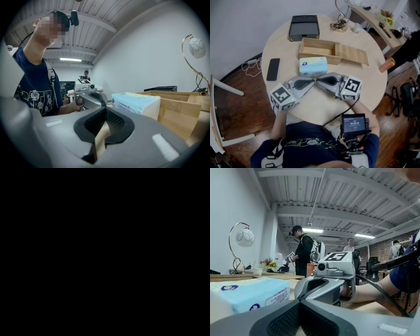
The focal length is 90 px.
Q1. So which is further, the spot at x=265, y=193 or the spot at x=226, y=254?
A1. spot at x=265, y=193

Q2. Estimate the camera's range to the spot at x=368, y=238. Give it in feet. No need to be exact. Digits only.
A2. 16

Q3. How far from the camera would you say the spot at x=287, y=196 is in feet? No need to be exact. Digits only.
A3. 8

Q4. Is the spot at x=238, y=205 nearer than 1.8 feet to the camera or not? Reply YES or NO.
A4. NO

